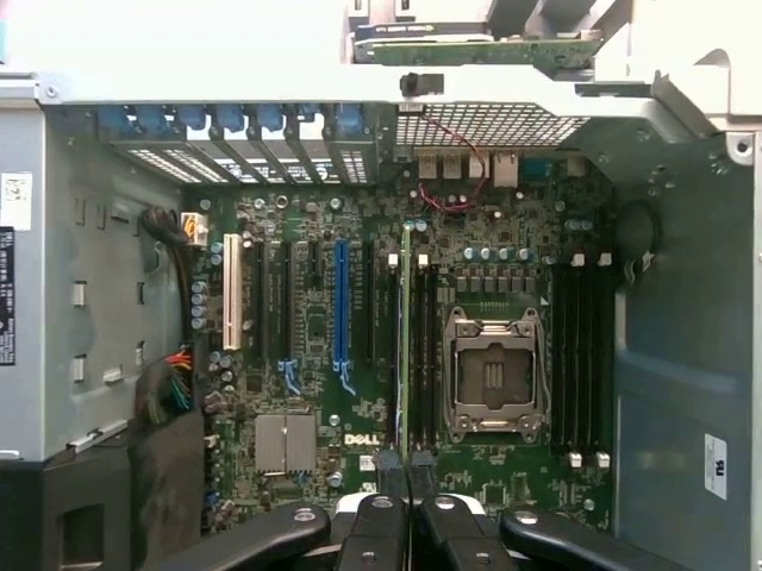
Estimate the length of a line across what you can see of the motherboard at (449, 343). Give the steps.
Real size ≈ 29.4 cm
Edges: (210, 345), (595, 342)
Size in the image = √((595 - 210)² + (345 - 342)²) = 385 px
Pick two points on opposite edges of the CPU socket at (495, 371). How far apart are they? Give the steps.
Real size ≈ 8.4 cm
Edges: (494, 431), (496, 320)
Size in the image = √((496 - 494)² + (431 - 320)²) = 111 px
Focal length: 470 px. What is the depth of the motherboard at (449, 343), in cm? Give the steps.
Distance = focal length · real size / size in the image = 470 · 29.4 / 385 = 35.9 cm
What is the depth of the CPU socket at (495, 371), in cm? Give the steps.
Distance = focal length · real size / size in the image = 470 · 8.4 / 111 = 35.6 cm
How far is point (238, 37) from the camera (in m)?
0.38
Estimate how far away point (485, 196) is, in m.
0.36
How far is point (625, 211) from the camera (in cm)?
33.7
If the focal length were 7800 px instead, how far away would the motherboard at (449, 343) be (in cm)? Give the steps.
Distance = focal length · real size / size in the image = 7800 · 29.4 / 385 = 595.6 cm
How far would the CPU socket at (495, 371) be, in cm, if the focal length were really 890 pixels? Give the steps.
Distance = focal length · real size / size in the image = 890 · 8.4 / 111 = 67.4 cm
